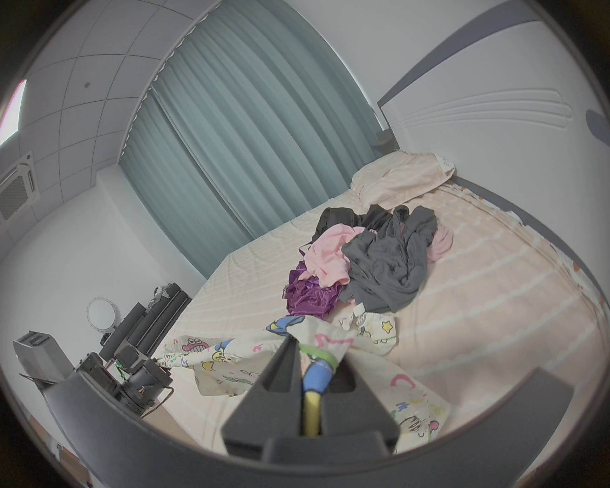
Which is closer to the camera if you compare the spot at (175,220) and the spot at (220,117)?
The spot at (220,117).

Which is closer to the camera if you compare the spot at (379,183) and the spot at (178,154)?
The spot at (379,183).

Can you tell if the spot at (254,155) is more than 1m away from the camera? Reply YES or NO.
YES.

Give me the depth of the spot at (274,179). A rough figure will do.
Roughly 1.5m.

